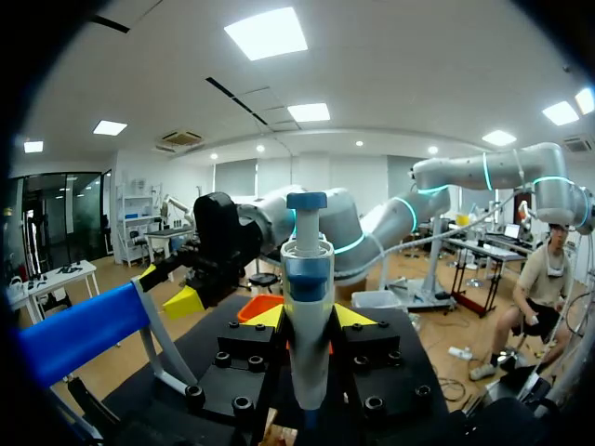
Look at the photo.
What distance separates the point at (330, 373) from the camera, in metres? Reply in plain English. The camera sees the point at (330, 373) at a depth of 0.37m.
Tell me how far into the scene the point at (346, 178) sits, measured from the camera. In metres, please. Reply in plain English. The estimated depth of the point at (346, 178) from the camera is 5.11m.
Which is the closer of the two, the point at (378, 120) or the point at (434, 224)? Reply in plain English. In this photo, of the point at (378, 120) and the point at (434, 224), the one closer to the camera is the point at (434, 224).
